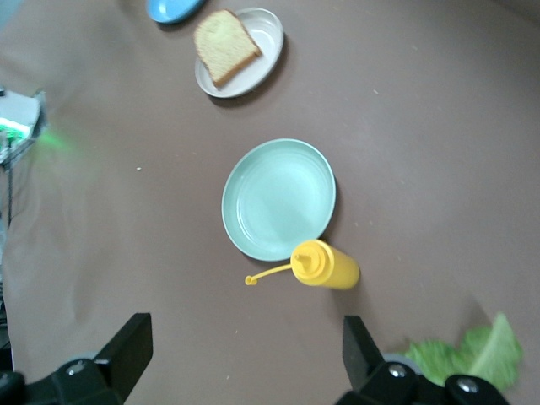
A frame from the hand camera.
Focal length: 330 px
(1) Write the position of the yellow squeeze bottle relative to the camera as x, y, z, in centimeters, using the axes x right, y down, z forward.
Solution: [4.5, 5.9, 32.4]
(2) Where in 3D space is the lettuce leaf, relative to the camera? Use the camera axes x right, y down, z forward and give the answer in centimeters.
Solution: [22.5, 15.7, 33.7]
